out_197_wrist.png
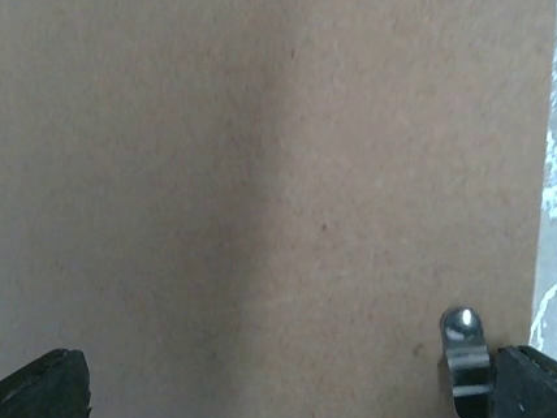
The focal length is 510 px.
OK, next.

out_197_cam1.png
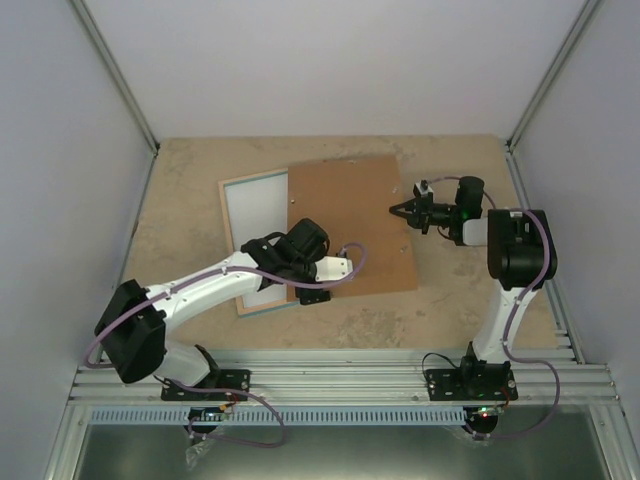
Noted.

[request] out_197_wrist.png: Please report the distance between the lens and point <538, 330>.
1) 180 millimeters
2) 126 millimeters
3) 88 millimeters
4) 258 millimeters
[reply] 1) 180 millimeters
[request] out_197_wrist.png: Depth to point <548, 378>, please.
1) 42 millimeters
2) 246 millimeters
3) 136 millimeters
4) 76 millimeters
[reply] 4) 76 millimeters
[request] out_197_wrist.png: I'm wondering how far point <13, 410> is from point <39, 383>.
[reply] 8 millimeters
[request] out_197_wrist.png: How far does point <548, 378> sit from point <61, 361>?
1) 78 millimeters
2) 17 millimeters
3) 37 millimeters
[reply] 1) 78 millimeters
